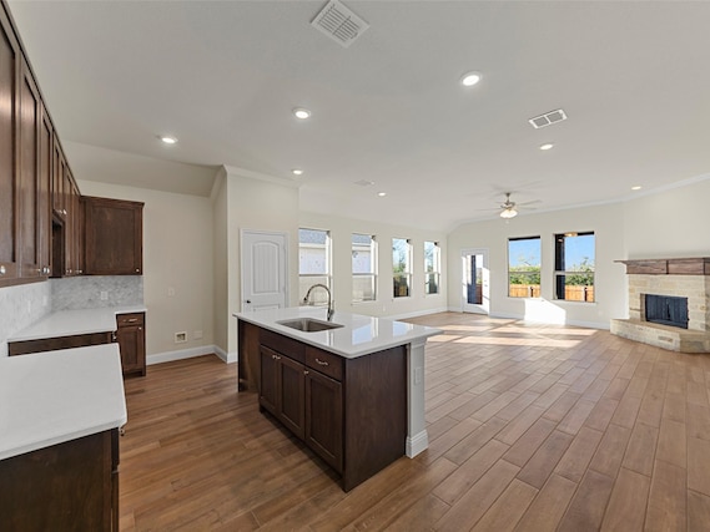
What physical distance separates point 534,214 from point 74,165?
8950 mm

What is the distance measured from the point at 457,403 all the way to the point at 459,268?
667 cm

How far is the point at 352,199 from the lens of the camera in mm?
6382

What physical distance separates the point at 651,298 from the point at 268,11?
7.81 metres

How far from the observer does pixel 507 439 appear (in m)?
2.48

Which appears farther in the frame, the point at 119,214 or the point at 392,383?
the point at 119,214

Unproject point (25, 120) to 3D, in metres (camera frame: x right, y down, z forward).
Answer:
(-1.48, -0.66, 1.33)

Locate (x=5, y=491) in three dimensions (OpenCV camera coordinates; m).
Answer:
(-1.08, 0.70, 0.92)

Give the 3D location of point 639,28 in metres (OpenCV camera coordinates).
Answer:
(1.75, -1.47, 1.88)

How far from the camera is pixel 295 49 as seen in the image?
2.02m

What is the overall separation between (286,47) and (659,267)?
7117 mm

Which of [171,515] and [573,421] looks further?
[573,421]

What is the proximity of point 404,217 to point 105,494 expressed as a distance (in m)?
7.47

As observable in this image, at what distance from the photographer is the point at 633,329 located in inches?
225

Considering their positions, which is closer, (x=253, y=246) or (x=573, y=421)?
(x=573, y=421)

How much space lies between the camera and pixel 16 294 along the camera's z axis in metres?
2.45

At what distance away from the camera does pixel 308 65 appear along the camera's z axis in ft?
7.16

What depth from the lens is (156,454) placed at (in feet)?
7.51

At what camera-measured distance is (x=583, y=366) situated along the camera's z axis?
4238 millimetres

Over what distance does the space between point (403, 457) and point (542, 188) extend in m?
5.33

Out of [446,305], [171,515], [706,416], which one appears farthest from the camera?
[446,305]

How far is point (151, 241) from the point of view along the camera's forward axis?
14.6ft

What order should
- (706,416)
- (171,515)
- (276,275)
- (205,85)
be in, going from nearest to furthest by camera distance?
1. (171,515)
2. (205,85)
3. (706,416)
4. (276,275)
